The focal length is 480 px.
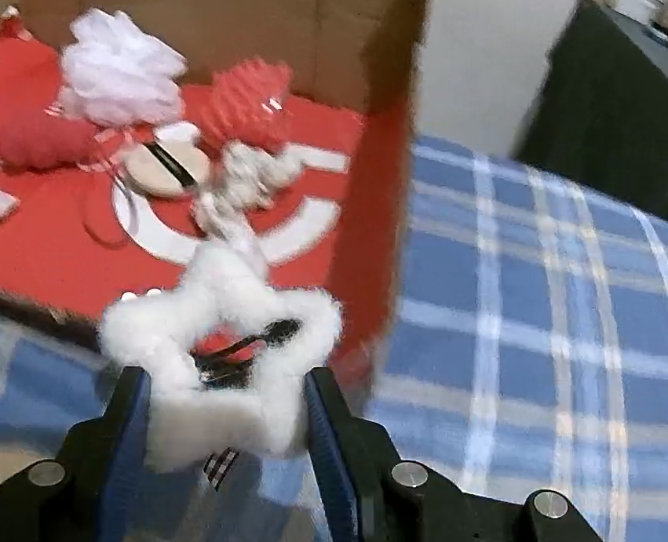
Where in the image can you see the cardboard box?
(401, 88)

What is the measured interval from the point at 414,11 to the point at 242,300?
0.267 m

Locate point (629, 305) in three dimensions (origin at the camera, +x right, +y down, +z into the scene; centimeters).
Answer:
(19.5, 2.3, 27.3)

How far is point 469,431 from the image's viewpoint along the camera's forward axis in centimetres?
20.5

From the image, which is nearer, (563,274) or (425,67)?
(563,274)

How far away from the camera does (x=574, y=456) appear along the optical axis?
0.202m

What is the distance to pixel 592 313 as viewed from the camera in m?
0.265

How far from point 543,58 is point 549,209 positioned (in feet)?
3.110

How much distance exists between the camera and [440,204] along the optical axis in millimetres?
311

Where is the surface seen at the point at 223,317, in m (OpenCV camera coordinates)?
(-0.029, 0.012, 0.126)

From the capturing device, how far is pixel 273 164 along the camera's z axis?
0.258 metres

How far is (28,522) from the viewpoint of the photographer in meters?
0.055

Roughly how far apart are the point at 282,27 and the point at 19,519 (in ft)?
1.160

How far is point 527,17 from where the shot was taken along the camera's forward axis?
3.256 feet

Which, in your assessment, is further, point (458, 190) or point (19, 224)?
point (458, 190)

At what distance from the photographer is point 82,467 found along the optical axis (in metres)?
0.072

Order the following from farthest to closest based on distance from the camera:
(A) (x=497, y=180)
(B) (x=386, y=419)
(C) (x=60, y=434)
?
(A) (x=497, y=180) → (B) (x=386, y=419) → (C) (x=60, y=434)

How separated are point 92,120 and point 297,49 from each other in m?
0.163
